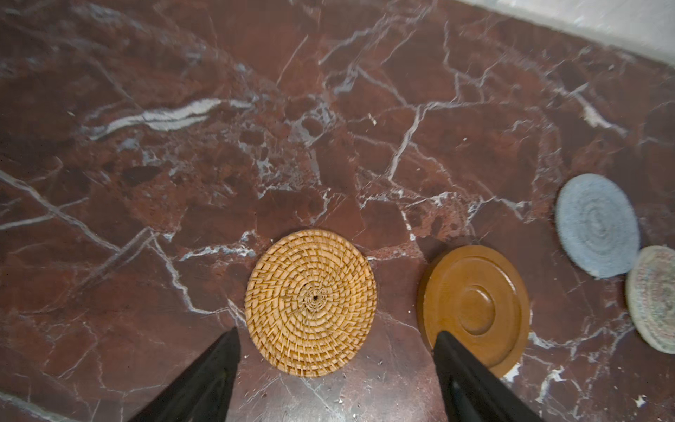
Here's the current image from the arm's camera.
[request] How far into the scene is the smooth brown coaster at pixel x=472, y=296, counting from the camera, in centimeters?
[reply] I'd estimate 21.6 cm.
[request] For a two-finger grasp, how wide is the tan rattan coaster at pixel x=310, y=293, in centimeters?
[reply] Somewhere near 10.5 cm.
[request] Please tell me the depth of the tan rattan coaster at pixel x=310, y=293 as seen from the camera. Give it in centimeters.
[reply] About 19.3 cm from the camera.
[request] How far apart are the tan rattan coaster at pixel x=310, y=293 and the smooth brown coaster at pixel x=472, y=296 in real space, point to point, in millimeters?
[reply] That's roughly 147 mm.
